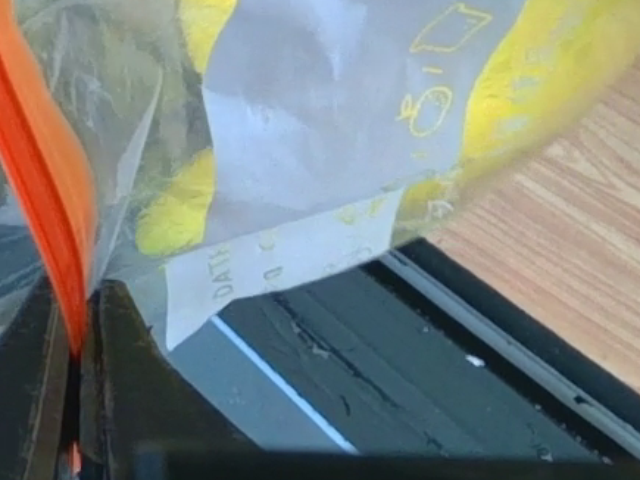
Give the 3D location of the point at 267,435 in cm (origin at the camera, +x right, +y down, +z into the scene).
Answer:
(-3.5, 11.8, 59.5)

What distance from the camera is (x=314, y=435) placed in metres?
0.545

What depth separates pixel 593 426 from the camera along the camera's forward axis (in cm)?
38.9

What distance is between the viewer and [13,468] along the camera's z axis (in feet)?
0.238

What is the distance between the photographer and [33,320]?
0.112 m

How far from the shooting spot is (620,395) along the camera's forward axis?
1.213ft

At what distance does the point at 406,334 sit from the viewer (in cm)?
44.2

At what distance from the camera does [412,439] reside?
471mm

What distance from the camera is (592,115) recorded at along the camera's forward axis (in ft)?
1.045

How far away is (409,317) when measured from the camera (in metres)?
0.435
